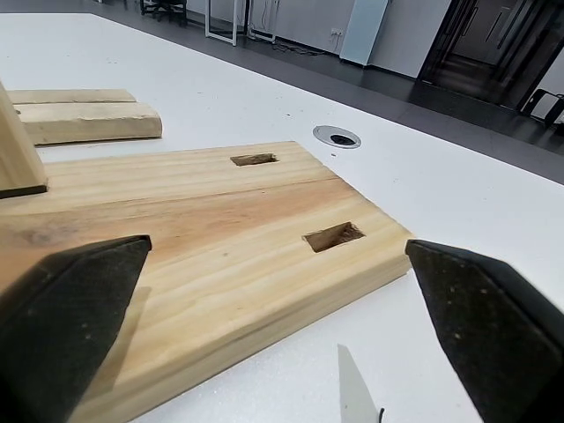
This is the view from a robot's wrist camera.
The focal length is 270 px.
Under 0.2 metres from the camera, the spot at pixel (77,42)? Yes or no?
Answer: No.
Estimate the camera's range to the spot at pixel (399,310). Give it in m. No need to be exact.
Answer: 0.14 metres.
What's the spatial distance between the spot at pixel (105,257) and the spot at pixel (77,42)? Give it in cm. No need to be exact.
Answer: 53 centimetres.
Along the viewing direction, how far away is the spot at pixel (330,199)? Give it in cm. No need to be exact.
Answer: 17 centimetres.
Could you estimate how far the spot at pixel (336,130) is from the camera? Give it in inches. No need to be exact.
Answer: 13 inches.
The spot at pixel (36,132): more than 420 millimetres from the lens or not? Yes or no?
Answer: No.
